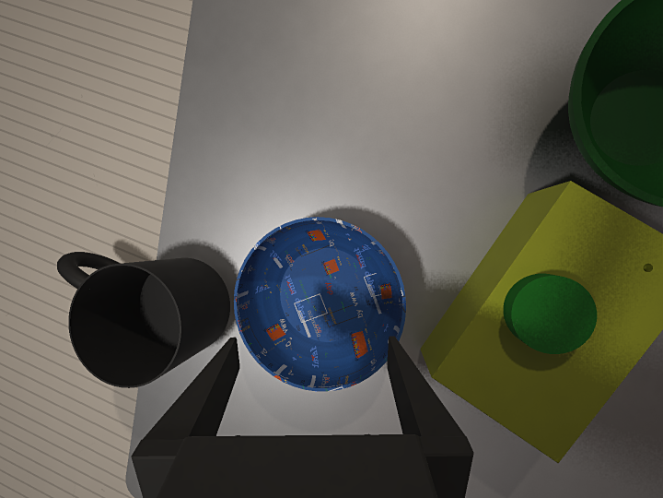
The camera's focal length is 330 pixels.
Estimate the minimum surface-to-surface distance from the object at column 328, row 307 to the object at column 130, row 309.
0.9 inches

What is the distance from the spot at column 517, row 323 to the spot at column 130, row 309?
9.7 inches

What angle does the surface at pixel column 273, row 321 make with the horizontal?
47°

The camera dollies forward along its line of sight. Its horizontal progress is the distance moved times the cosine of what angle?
82°

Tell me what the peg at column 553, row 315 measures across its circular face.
1.5 inches

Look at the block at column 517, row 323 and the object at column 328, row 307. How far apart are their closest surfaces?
0.9 inches

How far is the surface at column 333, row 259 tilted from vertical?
90°

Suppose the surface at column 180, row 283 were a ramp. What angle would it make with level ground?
90°

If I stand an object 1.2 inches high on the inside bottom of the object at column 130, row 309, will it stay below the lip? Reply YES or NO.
YES

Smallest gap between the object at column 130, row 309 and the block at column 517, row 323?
5.4 inches

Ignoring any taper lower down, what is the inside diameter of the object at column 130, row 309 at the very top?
2.7 inches

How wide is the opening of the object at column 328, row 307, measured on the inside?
3.8 inches

